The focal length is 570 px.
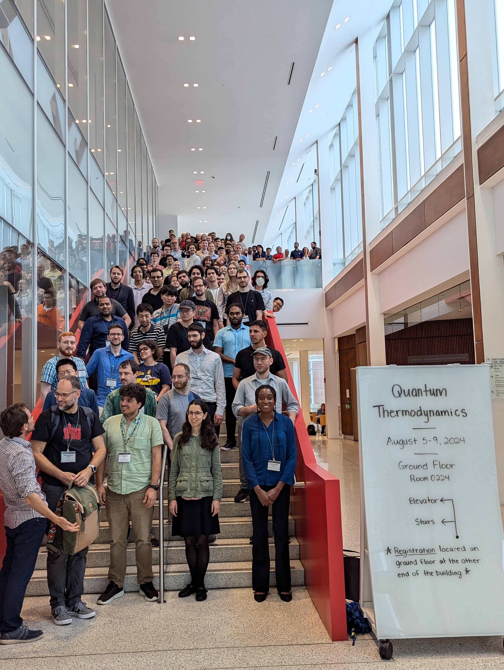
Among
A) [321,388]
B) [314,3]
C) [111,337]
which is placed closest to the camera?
[111,337]

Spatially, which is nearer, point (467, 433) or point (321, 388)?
point (467, 433)

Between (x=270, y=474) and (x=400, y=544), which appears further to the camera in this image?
(x=270, y=474)

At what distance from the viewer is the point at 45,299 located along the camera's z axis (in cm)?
688

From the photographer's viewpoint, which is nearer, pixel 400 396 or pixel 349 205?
pixel 400 396

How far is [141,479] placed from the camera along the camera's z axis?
4492 mm

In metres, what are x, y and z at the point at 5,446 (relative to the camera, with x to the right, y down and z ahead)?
(-1.61, 0.73, 3.73)

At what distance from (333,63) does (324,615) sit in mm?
14399

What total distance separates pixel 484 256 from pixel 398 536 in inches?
210

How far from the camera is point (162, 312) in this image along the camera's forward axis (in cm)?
772

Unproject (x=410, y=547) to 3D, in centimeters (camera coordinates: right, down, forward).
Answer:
(99, 133, 358)

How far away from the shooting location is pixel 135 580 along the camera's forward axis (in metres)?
4.58

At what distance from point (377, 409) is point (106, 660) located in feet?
7.42

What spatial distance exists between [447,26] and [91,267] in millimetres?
8137

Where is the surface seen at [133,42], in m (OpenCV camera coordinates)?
(-2.71, -6.67, 13.06)

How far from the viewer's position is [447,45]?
11016mm

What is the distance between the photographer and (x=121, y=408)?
15.4ft

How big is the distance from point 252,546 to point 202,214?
926 inches

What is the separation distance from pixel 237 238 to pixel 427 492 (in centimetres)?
2896

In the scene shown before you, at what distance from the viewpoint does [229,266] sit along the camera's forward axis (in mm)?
8555

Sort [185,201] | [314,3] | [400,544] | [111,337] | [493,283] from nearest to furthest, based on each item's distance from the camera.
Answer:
[400,544], [111,337], [493,283], [314,3], [185,201]

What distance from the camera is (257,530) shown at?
4.40 metres

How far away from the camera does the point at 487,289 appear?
773cm
